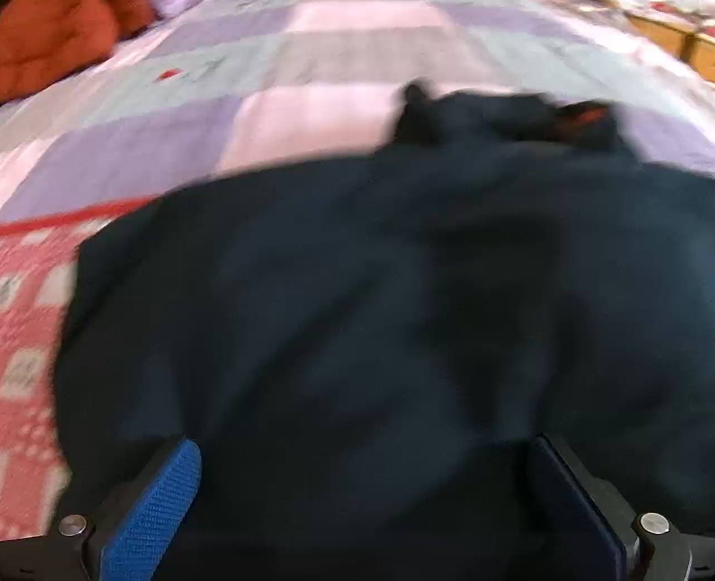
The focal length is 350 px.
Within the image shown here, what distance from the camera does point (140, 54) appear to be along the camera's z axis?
443 millimetres

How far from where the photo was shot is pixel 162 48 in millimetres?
445

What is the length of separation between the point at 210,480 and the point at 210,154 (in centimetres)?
25.4

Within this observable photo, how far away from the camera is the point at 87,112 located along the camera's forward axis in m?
0.337

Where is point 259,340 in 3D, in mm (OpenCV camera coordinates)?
(-34, 17, 122)

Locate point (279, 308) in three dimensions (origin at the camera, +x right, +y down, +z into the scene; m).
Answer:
(-0.028, 0.007, 0.128)

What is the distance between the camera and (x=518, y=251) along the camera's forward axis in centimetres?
13.6

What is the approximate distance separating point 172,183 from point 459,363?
0.250 m

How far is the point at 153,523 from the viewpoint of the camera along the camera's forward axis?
67 millimetres

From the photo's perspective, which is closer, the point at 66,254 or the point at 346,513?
the point at 346,513

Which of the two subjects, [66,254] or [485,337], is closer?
[485,337]

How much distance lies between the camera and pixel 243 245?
0.136 meters

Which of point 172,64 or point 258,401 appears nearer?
point 258,401

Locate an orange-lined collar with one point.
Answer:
[584,115]

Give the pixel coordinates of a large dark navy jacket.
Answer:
[422,300]

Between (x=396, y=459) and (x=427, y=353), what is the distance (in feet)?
0.126

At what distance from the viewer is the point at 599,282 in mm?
124

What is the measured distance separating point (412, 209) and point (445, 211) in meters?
0.015

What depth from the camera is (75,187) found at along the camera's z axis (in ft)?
0.834
